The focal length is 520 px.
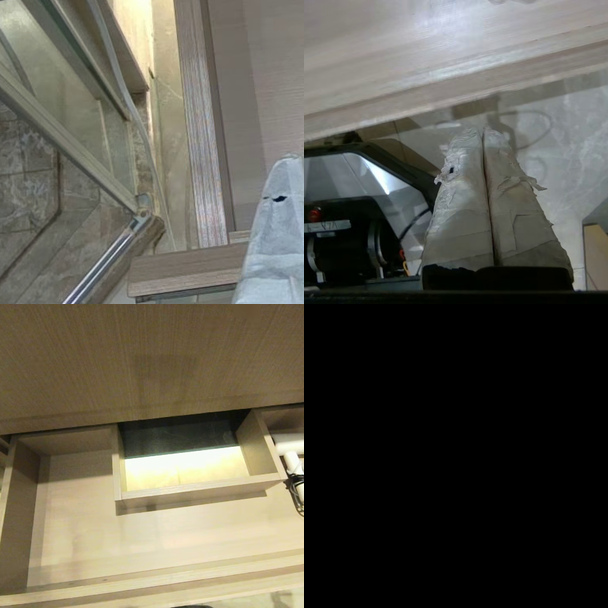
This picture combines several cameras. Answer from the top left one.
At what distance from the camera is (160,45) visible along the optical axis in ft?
2.594

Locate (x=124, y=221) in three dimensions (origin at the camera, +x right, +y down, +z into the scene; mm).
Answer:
(-35, 88, 660)

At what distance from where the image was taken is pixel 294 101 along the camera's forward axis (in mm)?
439

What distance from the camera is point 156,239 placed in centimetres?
67.5

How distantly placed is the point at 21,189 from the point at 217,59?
362mm

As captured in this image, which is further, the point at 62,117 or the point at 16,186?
the point at 16,186

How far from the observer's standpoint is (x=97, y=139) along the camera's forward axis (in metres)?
0.543

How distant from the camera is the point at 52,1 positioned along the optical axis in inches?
18.93

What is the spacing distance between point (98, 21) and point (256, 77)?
0.629 ft

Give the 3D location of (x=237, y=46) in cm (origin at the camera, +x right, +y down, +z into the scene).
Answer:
(7.5, -9.4, 46.7)

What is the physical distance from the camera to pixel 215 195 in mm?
294

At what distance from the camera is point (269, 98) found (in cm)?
44.4

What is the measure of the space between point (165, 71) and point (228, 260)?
588 mm

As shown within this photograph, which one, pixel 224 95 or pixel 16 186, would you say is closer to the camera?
pixel 224 95

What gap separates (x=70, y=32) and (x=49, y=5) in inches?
1.61

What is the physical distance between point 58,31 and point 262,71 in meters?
0.188

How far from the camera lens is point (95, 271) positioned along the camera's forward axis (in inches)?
25.27

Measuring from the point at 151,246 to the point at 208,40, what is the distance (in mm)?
357

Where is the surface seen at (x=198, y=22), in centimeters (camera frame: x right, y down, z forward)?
(3.0, -8.1, 33.7)

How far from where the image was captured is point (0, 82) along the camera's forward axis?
0.346m
